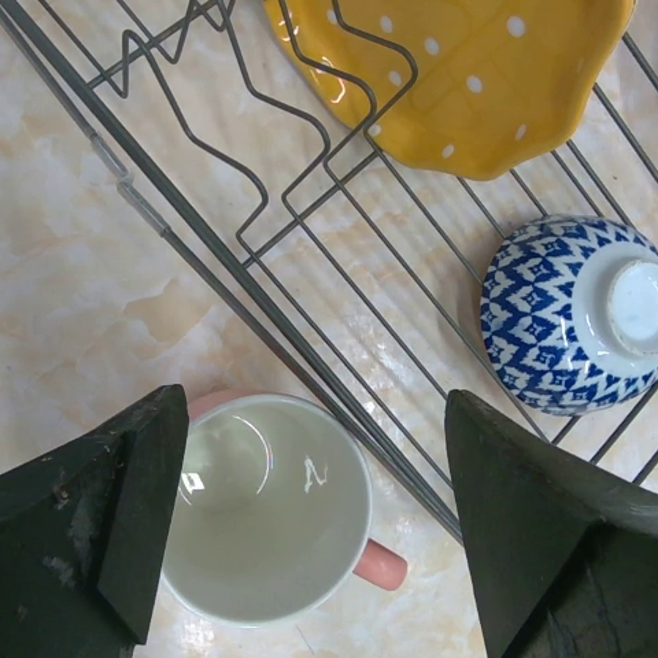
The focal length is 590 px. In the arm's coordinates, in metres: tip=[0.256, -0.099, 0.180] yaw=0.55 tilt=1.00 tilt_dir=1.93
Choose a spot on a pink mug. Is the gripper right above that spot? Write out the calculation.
Pink mug: pixel (269, 507)
Going straight down, the gripper lands at: (259, 401)
Offset right in the image ≈ 0.021 m
Offset up in the image ≈ -0.052 m
Image right, in the arm's axes = (cos(yaw), sin(yaw)) = (cos(0.55), sin(0.55)) = (0.853, 0.523)
Image up, in the arm's axes = (-sin(yaw), cos(yaw)) = (-0.523, 0.853)
Move = offset right · image right + offset up · image up = 0.021 · (0.853, 0.523) + (-0.052) · (-0.523, 0.853) = (0.045, -0.033) m
Target = tip + move = (0.256, -0.099) + (0.045, -0.033) = (0.301, -0.132) m
Length of the move = √(0.045² + (-0.033)²) = 0.056 m
Lined up (within 0.02 m)? 0.056 ≥ 0.02, so no
